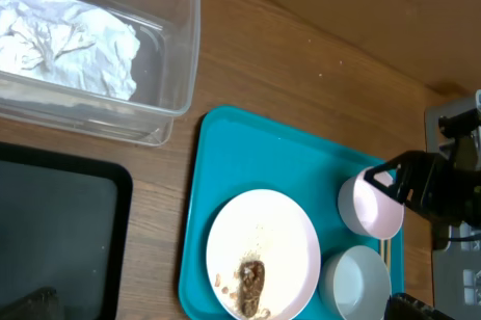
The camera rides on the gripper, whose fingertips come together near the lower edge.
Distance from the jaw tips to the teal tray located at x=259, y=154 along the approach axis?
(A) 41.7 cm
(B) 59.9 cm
A

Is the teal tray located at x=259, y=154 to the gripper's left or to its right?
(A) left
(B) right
B

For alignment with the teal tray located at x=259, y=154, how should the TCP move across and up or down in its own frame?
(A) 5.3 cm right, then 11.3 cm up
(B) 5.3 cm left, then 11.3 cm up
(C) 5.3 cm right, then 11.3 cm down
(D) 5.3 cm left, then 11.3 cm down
C

